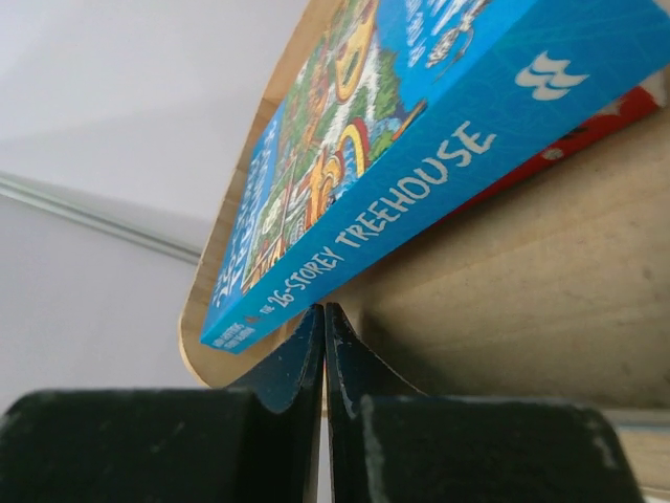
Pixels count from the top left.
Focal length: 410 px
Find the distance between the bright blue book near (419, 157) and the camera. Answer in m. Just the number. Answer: 0.076
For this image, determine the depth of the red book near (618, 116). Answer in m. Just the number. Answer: 0.078
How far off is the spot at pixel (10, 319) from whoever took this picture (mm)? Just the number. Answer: 675
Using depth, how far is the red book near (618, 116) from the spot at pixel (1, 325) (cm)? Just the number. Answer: 85.6
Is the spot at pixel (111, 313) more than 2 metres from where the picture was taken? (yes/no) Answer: No
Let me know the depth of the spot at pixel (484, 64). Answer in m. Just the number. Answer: 0.059
